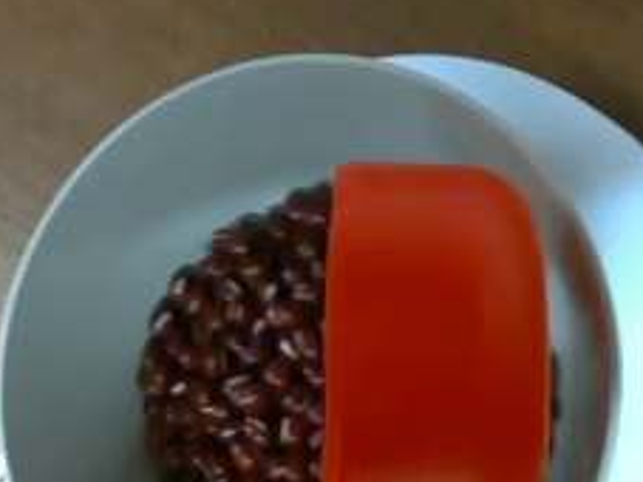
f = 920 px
the point at [335, 117] z distance from camera: 7.4 inches.
distant one of the point at [584, 477], the point at [77, 63]: The point at [77, 63].
dist the point at [335, 117] to the point at [9, 216]: 6.0 inches.
the point at [256, 284] camera distance: 8.2 inches.
camera depth of the point at [75, 276]: 7.7 inches.
depth of the point at [327, 225]: 8.2 inches.
the point at [9, 216] depth from viewpoint: 11.7 inches.
